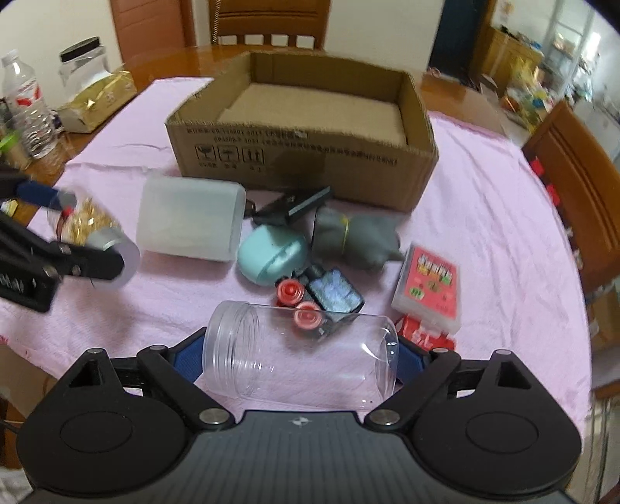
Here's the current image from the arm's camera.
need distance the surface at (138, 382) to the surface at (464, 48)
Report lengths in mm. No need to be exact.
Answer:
approximately 4282 millimetres
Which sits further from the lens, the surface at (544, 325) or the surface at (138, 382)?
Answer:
the surface at (544, 325)
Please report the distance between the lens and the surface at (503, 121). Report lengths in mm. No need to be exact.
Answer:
approximately 2081 millimetres
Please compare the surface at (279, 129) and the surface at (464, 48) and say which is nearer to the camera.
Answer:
the surface at (279, 129)
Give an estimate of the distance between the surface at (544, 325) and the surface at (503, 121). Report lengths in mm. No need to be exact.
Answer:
approximately 2966 millimetres
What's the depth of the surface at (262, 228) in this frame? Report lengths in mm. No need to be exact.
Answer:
approximately 233 millimetres
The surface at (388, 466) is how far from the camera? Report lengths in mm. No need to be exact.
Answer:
approximately 44 millimetres
